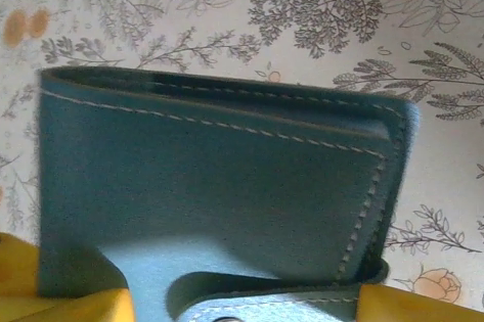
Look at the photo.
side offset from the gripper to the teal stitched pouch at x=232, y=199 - Left: 0.1 inches.
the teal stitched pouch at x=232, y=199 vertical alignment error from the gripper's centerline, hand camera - Up: 1.1 inches.
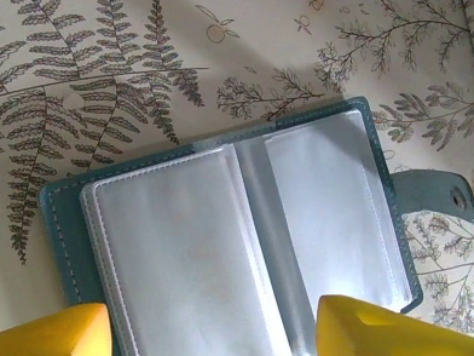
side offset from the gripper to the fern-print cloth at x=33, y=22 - Left: 2.4 inches.
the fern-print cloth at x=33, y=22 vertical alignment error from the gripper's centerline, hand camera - Up: 1.6 inches.
